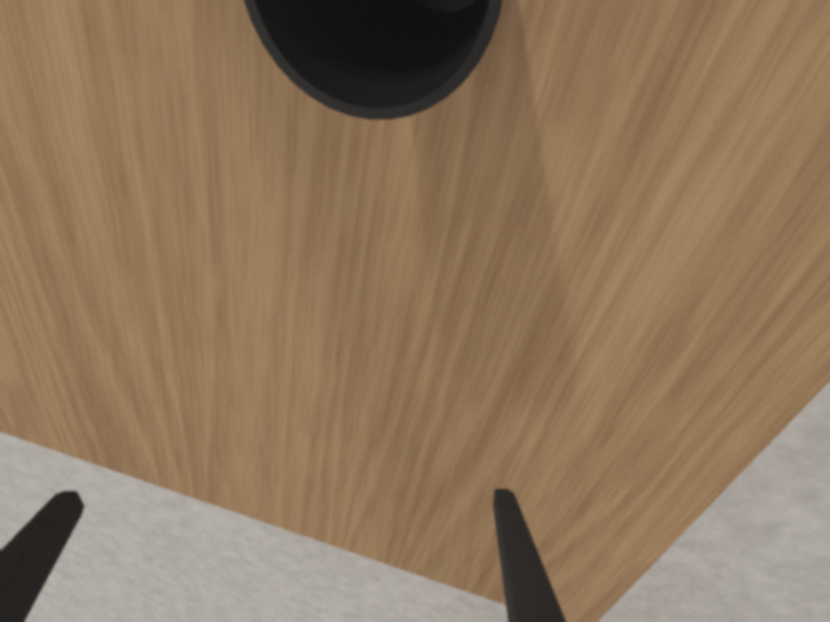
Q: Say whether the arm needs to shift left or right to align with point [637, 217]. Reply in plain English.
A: Confirmed: right.
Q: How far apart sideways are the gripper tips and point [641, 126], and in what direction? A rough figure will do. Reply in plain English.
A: About 118 millimeters right, I think.
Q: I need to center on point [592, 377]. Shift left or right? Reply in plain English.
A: Right.
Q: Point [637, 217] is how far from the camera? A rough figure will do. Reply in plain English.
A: Roughly 247 millimeters.
